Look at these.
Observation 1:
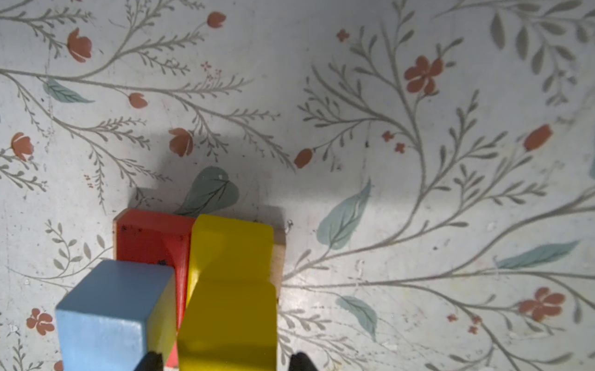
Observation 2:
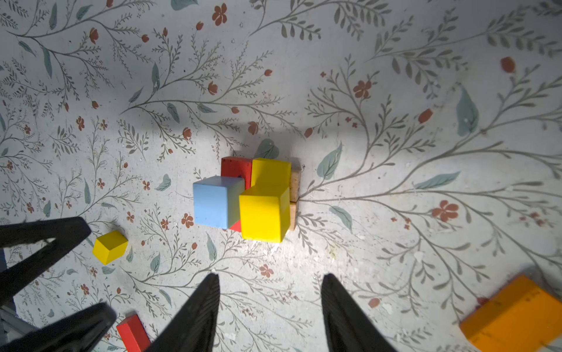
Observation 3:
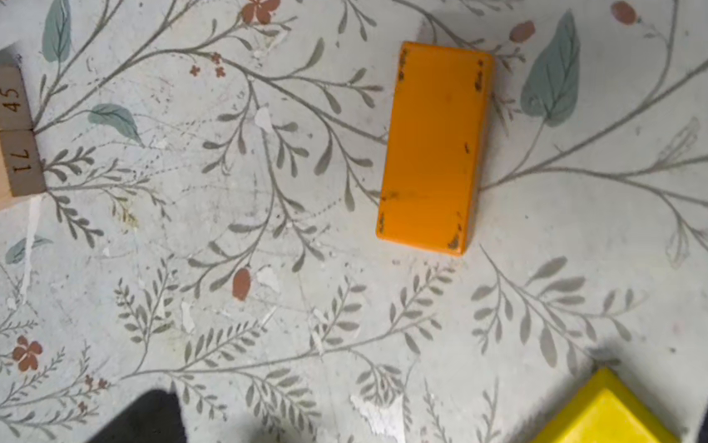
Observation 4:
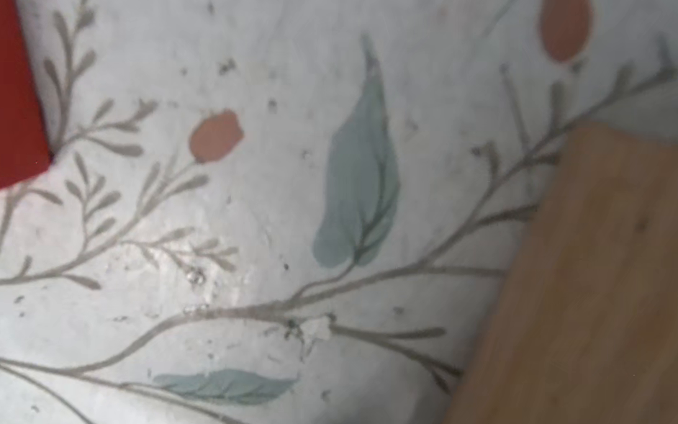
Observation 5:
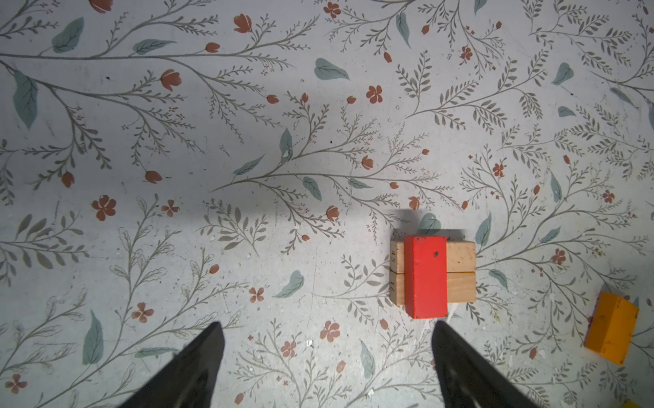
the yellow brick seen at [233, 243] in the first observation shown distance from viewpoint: 11.1 cm
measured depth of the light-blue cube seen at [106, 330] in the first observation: 8.2 cm
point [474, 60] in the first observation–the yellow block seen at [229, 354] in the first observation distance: 12.7 cm
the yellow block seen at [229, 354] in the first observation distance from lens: 8.7 cm
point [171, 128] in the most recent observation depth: 18.3 cm
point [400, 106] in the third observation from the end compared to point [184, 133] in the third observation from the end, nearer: Point [400, 106] in the third observation from the end
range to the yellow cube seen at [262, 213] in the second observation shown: 13.1 cm
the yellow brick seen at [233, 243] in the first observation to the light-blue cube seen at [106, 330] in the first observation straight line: 4.8 cm
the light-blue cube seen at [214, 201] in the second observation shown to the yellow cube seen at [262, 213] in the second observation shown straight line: 3.8 cm
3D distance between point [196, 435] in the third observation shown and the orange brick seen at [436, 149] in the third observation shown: 13.8 cm
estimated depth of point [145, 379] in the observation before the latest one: 9.1 cm
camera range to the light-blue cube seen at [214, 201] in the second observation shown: 14.2 cm
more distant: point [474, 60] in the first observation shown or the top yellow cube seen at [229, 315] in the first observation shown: Point [474, 60] in the first observation shown
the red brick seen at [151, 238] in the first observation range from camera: 10.7 cm
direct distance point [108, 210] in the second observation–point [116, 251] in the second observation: 5.4 cm
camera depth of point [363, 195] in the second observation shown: 16.5 cm
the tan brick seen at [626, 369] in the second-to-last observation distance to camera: 6.7 cm
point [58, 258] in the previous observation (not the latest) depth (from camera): 8.5 cm
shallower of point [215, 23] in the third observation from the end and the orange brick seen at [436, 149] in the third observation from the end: The orange brick seen at [436, 149] in the third observation from the end
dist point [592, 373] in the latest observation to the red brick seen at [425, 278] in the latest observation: 22.9 cm
